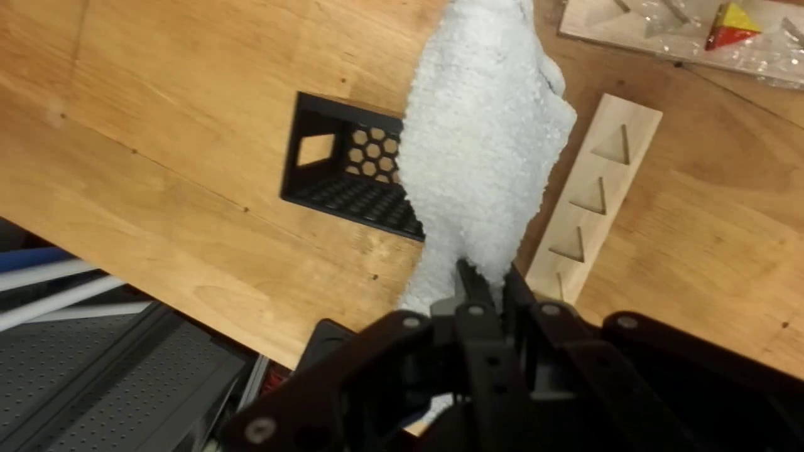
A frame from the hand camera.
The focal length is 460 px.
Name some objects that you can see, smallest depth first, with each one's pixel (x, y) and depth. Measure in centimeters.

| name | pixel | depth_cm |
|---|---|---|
| red and yellow triangle | [732, 25] | 35.8 |
| clear plastic bag | [684, 27] | 37.4 |
| wooden board with triangular slots | [620, 132] | 40.9 |
| black plastic object | [358, 181] | 42.7 |
| black plastic object | [160, 382] | 113.3 |

